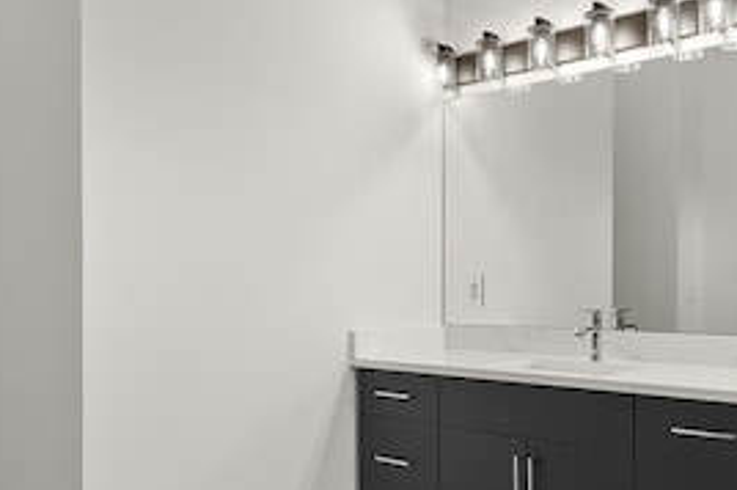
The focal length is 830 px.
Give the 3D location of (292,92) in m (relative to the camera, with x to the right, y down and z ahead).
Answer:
(-0.24, -0.49, 2.71)

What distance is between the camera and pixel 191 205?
2.39m

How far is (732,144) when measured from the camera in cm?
259

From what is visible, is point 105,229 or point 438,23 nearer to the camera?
point 105,229

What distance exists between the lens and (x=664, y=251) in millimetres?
2712

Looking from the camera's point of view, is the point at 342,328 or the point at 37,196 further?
the point at 342,328

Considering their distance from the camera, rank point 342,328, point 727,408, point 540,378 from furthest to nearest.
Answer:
point 342,328 > point 540,378 > point 727,408

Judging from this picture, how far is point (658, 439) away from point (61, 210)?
167cm

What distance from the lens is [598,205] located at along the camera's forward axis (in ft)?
9.49

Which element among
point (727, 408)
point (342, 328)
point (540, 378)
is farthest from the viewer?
point (342, 328)

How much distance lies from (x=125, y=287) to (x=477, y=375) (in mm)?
1066

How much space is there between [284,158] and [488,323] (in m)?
1.03

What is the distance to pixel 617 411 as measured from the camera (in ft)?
7.19

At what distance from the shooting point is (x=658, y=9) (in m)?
2.65

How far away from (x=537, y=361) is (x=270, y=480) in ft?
3.13

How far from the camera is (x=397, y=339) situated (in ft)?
9.79

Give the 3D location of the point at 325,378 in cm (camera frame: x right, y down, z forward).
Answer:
(-14, 46, 278)

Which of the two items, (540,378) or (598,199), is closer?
(540,378)

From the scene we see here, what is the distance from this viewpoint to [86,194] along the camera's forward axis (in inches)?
84.9

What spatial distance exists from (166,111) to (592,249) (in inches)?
58.8

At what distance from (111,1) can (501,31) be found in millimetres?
1516

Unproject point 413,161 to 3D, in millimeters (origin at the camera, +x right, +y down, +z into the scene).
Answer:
(174, -310, 3158)

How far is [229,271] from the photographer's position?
2.48m
